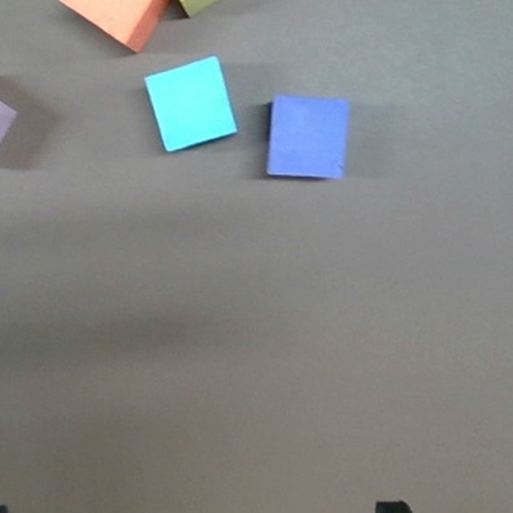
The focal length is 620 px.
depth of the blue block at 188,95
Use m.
0.487 m
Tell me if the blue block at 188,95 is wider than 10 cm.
No
